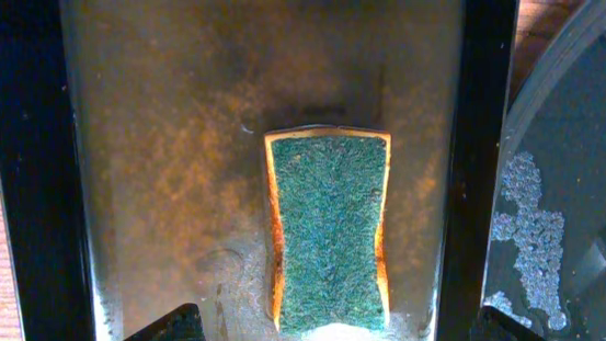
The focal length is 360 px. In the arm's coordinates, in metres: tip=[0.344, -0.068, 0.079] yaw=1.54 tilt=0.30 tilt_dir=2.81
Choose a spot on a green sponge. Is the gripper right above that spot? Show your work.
Green sponge: pixel (327, 162)
Where the gripper would land: (323, 254)
Error right in the image ~ 0.001 m
Error up in the image ~ 0.039 m
Image right, in the arm's axes = (cos(yaw), sin(yaw)) = (cos(1.54), sin(1.54)) = (0.031, 1.000)
Image up, in the arm's axes = (-sin(yaw), cos(yaw)) = (-1.000, 0.031)
Move = error right * image right + error up * image up = 0.001 * (0.031, 1.000) + 0.039 * (-1.000, 0.031) = (-0.039, 0.002) m
New position = tip + move = (0.344, -0.068) + (-0.039, 0.002) = (0.305, -0.066) m
Distance to move = sqrt((-0.039)**2 + 0.002**2) = 0.039 m
Lined up (within 0.02 m)? 0.039 >= 0.02, so no
